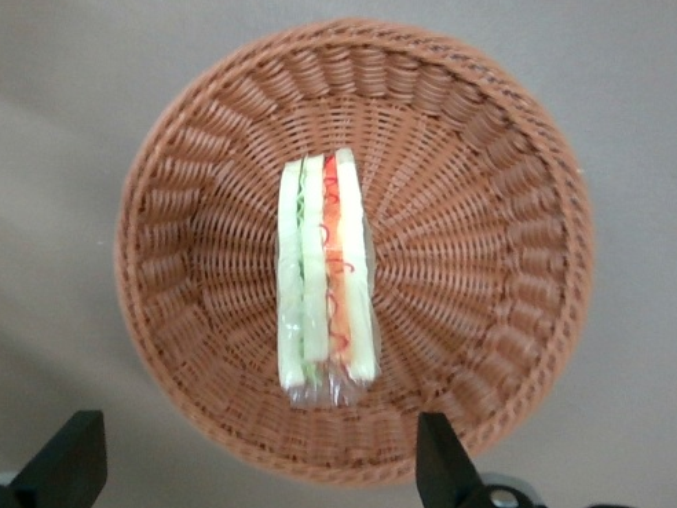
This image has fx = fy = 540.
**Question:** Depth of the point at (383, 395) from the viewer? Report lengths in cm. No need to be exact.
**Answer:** 39

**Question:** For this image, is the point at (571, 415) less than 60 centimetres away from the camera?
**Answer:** Yep.

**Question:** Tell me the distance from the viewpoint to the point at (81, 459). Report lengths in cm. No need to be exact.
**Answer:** 13

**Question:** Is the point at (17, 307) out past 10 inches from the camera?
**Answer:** Yep.

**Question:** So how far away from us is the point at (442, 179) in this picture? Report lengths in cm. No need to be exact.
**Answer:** 36

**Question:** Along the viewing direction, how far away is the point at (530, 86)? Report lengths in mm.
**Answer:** 359

